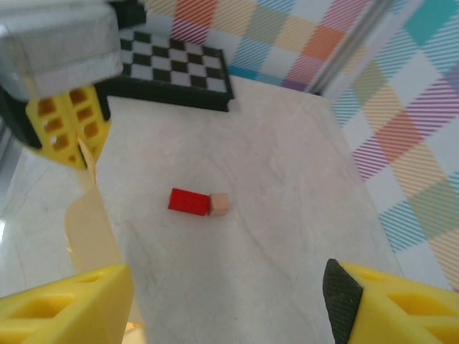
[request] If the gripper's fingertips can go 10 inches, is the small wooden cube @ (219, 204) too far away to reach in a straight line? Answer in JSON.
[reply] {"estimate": true}
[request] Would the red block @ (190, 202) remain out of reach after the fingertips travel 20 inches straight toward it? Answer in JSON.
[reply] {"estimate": false}
